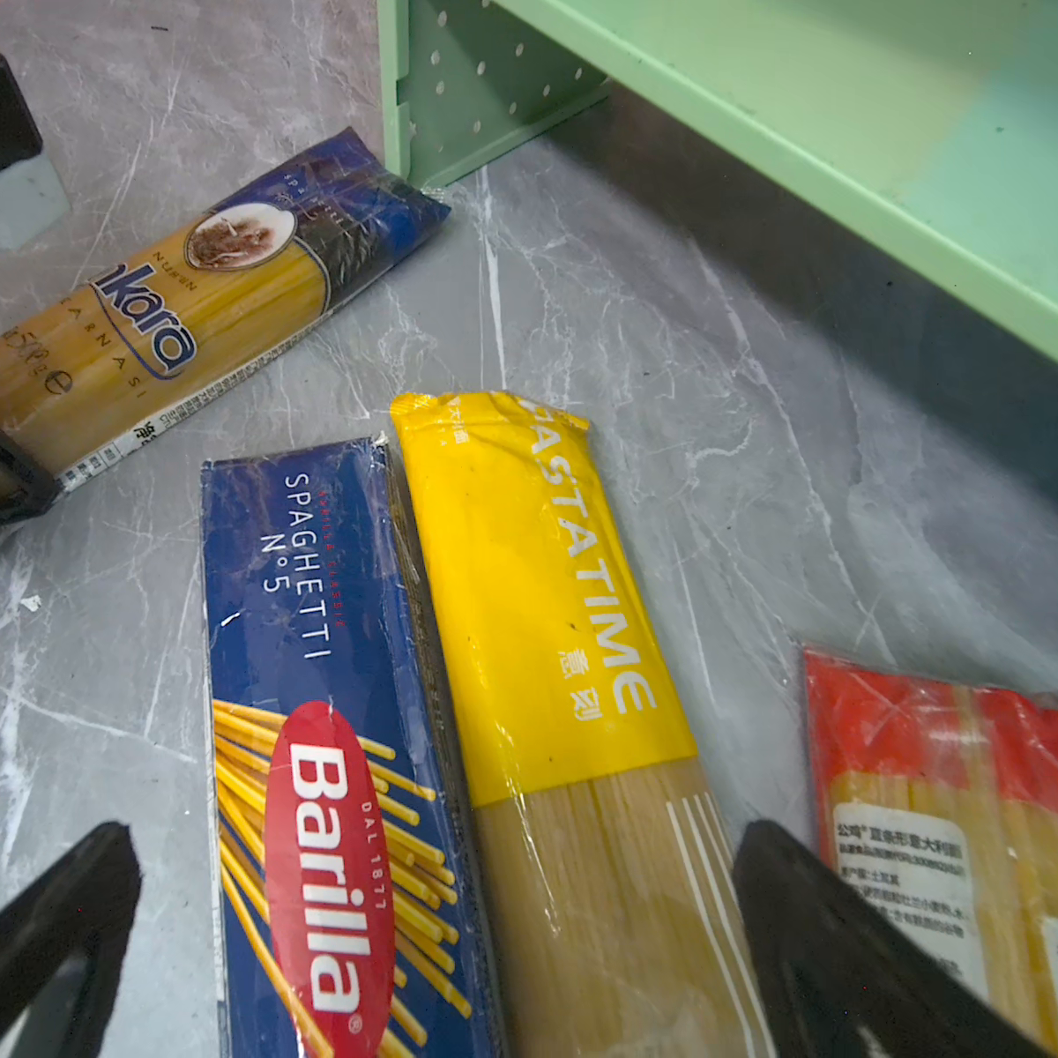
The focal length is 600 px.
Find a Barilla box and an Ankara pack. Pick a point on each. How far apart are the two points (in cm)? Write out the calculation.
Barilla box: at (324, 733), depth ≈ 17.8 cm
Ankara pack: at (204, 321), depth ≈ 26.1 cm
Difference across the image ≈ 15.6 cm
Depth difference = 26.1 - 17.8 = 8.3 cm
Total distance = √(difference across the image² + depth difference²) = √(15.6² + 8.3²) = 17.7 cm
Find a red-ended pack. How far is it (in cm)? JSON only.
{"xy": [946, 807], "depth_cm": 18.5}
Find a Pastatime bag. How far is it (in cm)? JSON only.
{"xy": [543, 622], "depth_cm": 20.5}
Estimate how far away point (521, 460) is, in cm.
23.7
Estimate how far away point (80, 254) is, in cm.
31.7
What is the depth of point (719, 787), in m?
0.213
